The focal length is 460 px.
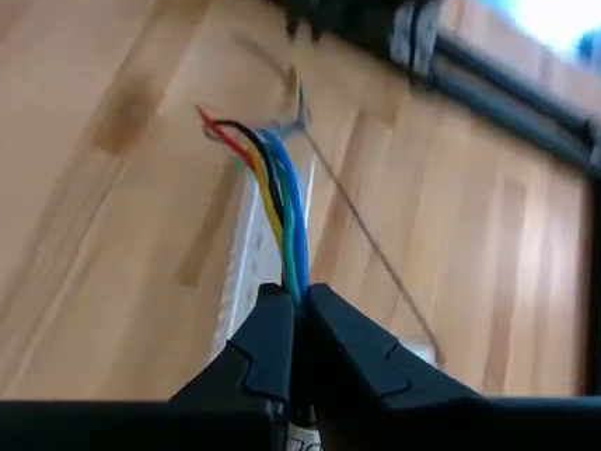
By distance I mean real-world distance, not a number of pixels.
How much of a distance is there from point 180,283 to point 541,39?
1.909ft

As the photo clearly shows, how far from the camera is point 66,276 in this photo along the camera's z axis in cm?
33.3

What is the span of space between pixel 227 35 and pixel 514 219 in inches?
14.44

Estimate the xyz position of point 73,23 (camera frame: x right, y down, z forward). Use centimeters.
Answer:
(-20.2, -18.0, 39.2)

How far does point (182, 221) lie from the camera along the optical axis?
0.379 meters

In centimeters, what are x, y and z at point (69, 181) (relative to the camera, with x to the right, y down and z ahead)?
(-18.6, -3.6, 35.3)

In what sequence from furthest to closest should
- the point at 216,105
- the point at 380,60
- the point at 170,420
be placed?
the point at 380,60 > the point at 216,105 > the point at 170,420

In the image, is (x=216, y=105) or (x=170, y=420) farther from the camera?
(x=216, y=105)

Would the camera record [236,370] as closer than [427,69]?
Yes

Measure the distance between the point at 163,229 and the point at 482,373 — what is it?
1.091 ft

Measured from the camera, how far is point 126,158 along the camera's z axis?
376 mm

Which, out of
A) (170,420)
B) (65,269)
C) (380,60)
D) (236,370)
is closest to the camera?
(170,420)

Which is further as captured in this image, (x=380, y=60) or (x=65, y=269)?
(x=380, y=60)

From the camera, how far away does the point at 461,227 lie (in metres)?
0.491

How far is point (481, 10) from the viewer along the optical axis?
606 millimetres

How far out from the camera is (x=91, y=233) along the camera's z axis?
348mm

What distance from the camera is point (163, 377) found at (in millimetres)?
339

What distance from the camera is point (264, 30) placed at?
0.469 m

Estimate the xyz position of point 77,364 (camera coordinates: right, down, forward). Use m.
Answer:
(-0.163, 0.102, 0.318)

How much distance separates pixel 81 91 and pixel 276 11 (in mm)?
220

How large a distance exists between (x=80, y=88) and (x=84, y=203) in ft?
0.341

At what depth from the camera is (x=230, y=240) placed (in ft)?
1.279

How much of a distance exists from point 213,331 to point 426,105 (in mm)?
343
